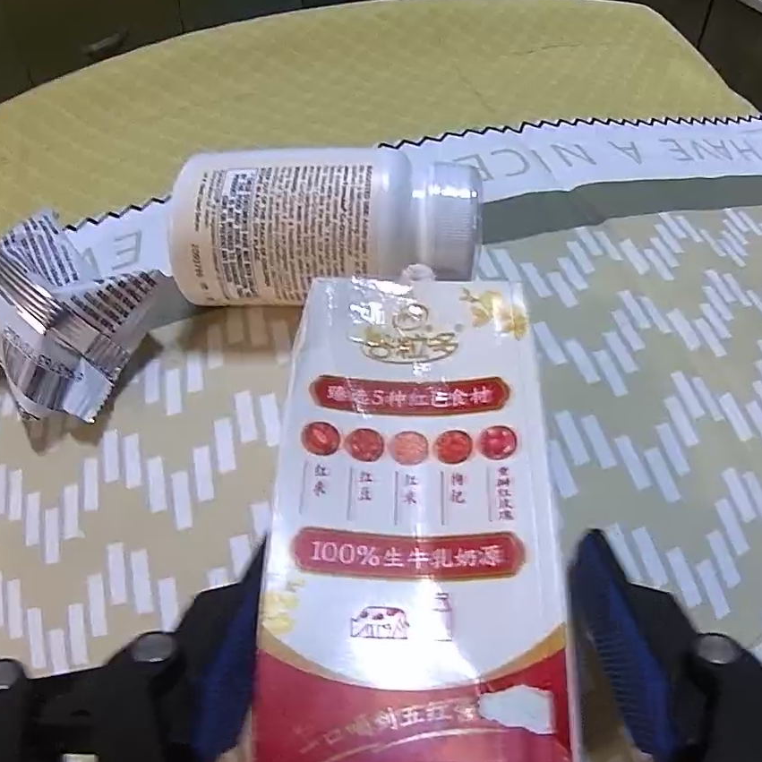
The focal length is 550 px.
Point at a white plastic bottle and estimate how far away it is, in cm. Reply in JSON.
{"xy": [327, 231], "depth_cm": 13.7}
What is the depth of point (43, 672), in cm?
10.7
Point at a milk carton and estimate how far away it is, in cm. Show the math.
Position in the image: (416, 535)
Edges: (269, 554), (561, 550)
Apparent span = √((561 - 269)² + (554 - 550)²) = 292 px
Physical span ≈ 5.3 cm
Distance from the camera = focal length × physical span / apparent span = 550 × 5.3 / 292 = 10.0 cm
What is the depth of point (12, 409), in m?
0.148
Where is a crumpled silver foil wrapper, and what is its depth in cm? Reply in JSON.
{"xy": [58, 329], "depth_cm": 13.0}
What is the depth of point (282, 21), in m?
0.261
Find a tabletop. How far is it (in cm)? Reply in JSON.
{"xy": [752, 392], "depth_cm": 16.3}
